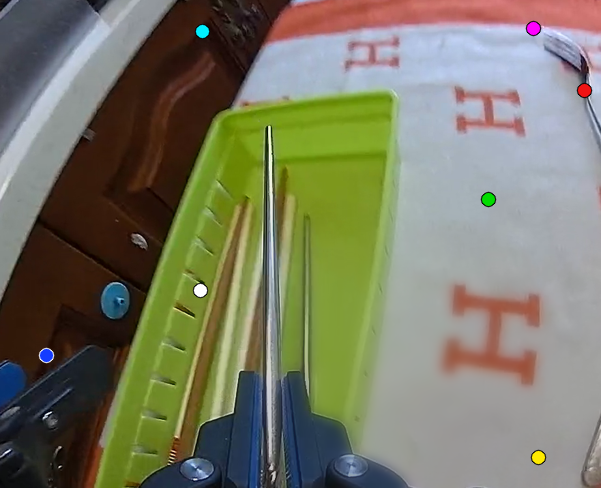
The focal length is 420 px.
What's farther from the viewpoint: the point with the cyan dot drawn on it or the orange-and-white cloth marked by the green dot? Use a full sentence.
Between the point with the cyan dot drawn on it and the orange-and-white cloth marked by the green dot, the greater distance from the camera belongs to the point with the cyan dot drawn on it.
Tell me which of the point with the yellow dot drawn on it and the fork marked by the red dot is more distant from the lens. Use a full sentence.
Of the point with the yellow dot drawn on it and the fork marked by the red dot, the camera is farther from the fork marked by the red dot.
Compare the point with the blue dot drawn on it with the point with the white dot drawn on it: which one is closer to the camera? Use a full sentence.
Looking at the point with the blue dot drawn on it and the point with the white dot drawn on it, the camera sits closer to the point with the white dot drawn on it.
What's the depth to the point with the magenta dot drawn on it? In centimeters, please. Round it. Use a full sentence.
The point with the magenta dot drawn on it lies at roughly 28 cm from the camera.
